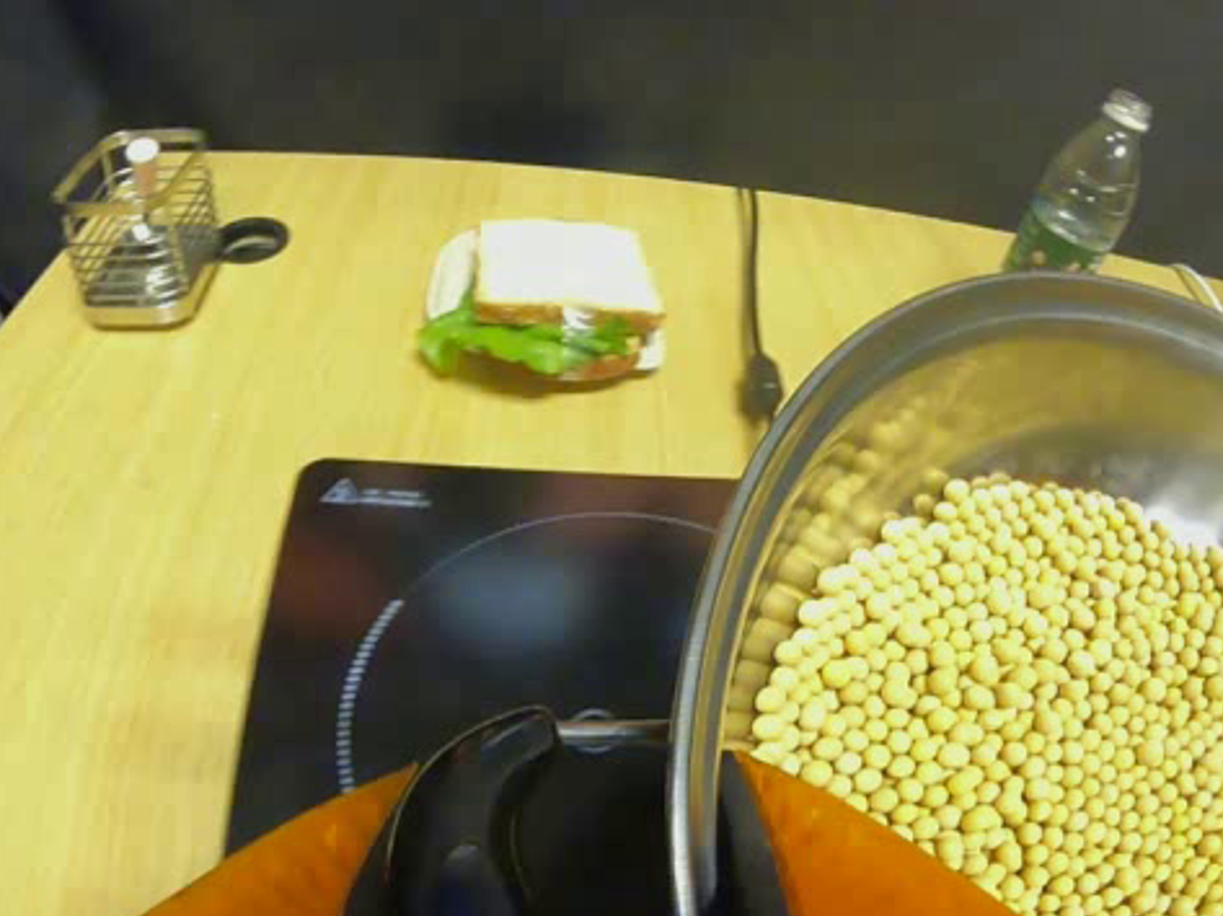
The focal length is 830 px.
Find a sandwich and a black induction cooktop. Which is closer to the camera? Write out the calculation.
Sandwich: at (557, 311), depth ≈ 44.2 cm
Black induction cooktop: at (489, 588), depth ≈ 29.7 cm
Comparison: 29.7 < 44.2
Closer to the camera: black induction cooktop
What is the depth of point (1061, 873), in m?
0.148
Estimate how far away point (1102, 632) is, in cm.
19.0
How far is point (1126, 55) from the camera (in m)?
0.512
